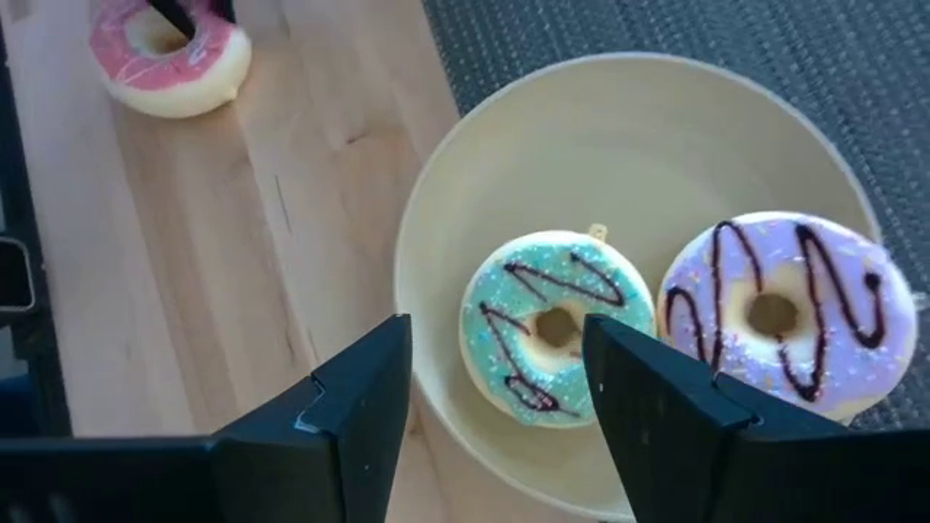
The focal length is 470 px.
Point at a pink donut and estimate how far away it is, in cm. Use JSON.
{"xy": [172, 77], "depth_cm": 25.0}
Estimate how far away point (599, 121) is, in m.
0.231
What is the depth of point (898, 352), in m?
0.157
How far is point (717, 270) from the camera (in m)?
0.184
